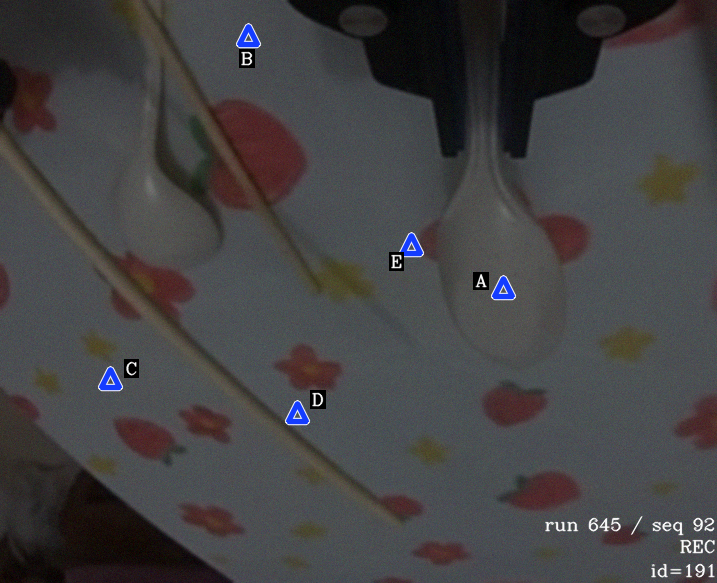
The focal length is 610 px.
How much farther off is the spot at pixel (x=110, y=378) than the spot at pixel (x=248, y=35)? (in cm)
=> That's about 14.7 cm.
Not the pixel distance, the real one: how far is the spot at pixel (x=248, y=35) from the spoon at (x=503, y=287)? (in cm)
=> approx 14.3 cm
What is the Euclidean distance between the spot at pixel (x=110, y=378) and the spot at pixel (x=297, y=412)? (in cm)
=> Looks like 12.4 cm.
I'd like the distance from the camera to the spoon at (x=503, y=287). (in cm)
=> Looks like 13.2 cm.
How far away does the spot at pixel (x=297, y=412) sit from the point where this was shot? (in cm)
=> Somewhere near 34.6 cm.
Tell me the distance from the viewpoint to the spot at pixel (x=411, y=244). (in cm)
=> I'd say 25.9 cm.
